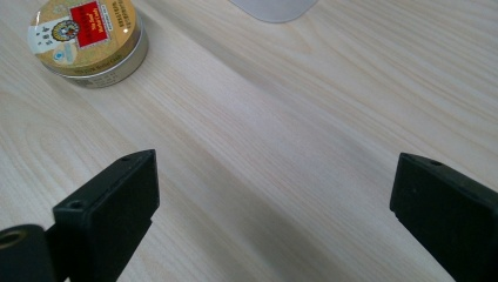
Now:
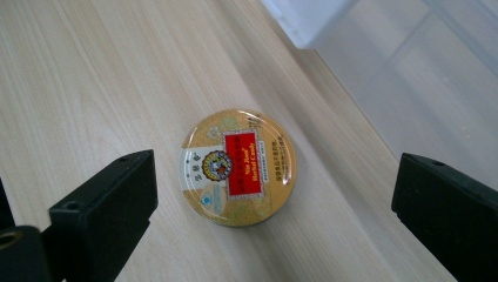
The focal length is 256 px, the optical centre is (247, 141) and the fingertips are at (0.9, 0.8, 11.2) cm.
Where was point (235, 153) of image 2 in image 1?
[81, 18]
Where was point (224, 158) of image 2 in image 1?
[72, 23]
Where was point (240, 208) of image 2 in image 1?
[90, 53]
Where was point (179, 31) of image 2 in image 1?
out of view
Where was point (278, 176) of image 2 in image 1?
[121, 24]
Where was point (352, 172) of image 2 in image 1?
[201, 23]
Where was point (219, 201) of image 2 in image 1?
[70, 53]
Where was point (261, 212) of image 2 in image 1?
[109, 50]
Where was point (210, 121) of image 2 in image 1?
[55, 2]
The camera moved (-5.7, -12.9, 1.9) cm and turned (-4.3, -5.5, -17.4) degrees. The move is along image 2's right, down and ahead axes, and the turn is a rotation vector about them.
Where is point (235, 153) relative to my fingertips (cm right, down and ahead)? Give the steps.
Match in image 1: (81, 18)
Lens distortion: small
Corrected for the turn = (81, 18) rotated by (4.3, 5.5, 17.4) degrees = (153, -41)
Shift in y = -41 - 153 = -194 px
Pixels from centre = -41 - 141 = -182 px
Depth = (focal length * move down - pixels from centre * move ahead) / shift = (256 * (-12.9) - (-182) * 1.9) / (-194) = (-3302.4 - (-345.8)) / (-194) = -2956.6 / (-194) = 15.2 cm
Right of the camera = (x - centre x) * depth / focal length = (235 - 247) * 15.2 / 256 = -0.7 cm
Down from the camera = (y - centre y) * depth / focal length = (153 - 141) * 15.2 / 256 = 0.7 cm
Offset = (right, down, depth) - fingertips = (-0.7, 0.7, 15.2) - (0.9, 0.8, 11.2) = (-1.6, -0.1, 4.0) cm
Between the fingers? no
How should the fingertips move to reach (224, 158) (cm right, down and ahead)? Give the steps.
Match in image 1: (72, 23)
Lens distortion: small
Corrected for the turn = (72, 23) rotated by (4.3, 5.5, 17.4) degrees = (144, -38)
Shift in y = -38 - 158 = -196 px
Pixels from centre = -38 - 141 = -179 px
Depth = (focal length * move down - pixels from centre * move ahead) / shift = (256 * (-12.9) - (-179) * 1.9) / (-196) = (-3302.4 - (-340.1)) / (-196) = -2962.3 / (-196) = 15.1 cm
Right of the camera = (x - centre x) * depth / focal length = (224 - 247) * 15.1 / 256 = -1.4 cm
Down from the camera = (y - centre y) * depth / focal length = (158 - 141) * 15.1 / 256 = 1.0 cm
Offset = (right, down, depth) - fingertips = (-1.4, 1.0, 15.1) - (0.9, 0.8, 11.2) = (-2.3, 0.2, 3.9) cm
Between the fingers? no
